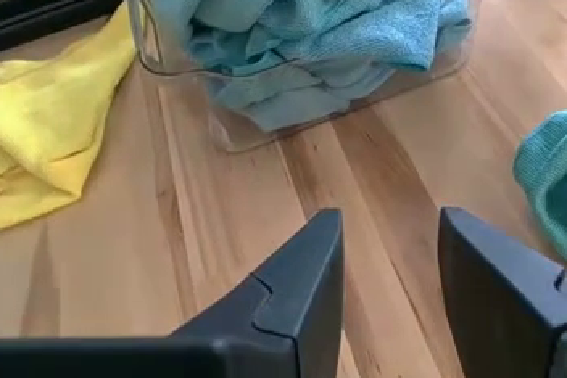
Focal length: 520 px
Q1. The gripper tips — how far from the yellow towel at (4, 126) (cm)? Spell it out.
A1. forty-four centimetres

